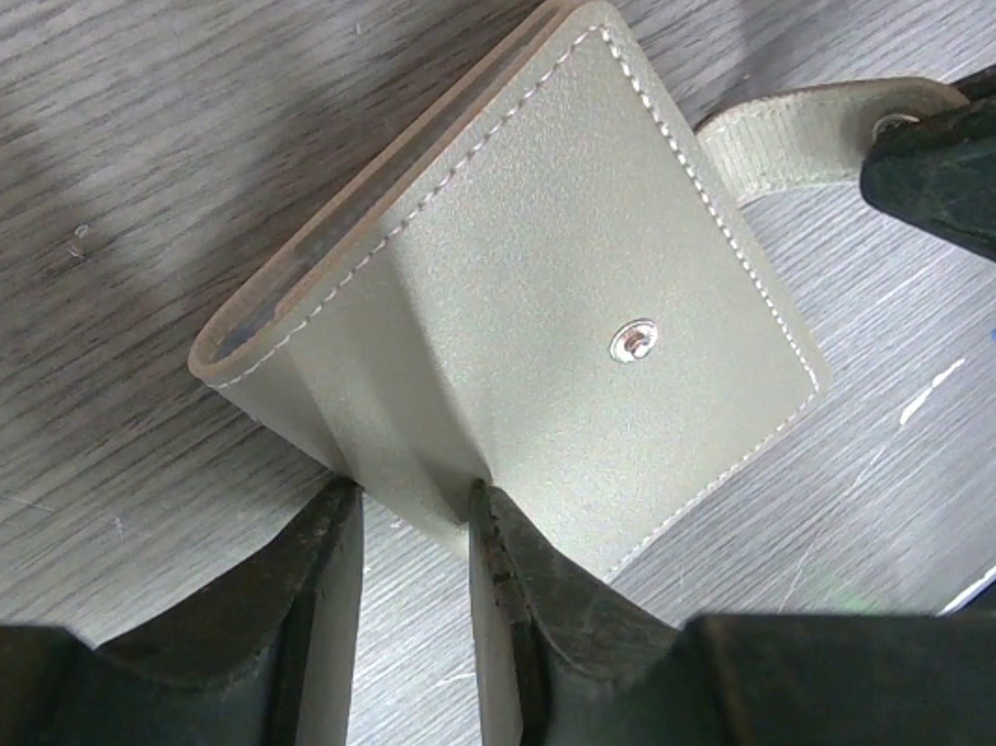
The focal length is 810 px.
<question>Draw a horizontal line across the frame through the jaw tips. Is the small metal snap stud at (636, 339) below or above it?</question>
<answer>Above.</answer>
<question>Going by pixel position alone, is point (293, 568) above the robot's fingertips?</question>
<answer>No.</answer>
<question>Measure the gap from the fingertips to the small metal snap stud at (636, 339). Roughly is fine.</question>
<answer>5 centimeters.</answer>
